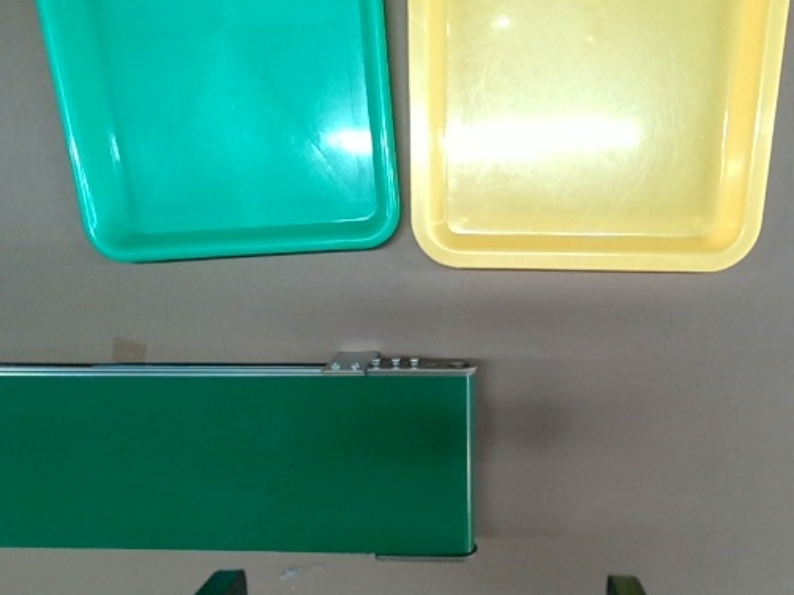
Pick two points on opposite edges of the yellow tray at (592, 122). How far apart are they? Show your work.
Real size ≈ 26.3 cm
Opposite edges: (412, 129), (771, 129)
Apparent size = 771 - 412 = 359 px
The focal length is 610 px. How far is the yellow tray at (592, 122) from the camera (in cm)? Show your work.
Distance from the camera = focal length · real size / apparent size = 610 · 26.3 / 359 = 44.7 cm
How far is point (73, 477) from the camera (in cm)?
48.5
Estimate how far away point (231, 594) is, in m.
0.140
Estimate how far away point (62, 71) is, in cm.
45.3
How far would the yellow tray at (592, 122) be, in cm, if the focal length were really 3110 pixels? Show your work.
Distance from the camera = focal length · real size / apparent size = 3110 · 26.3 / 359 = 227.8 cm
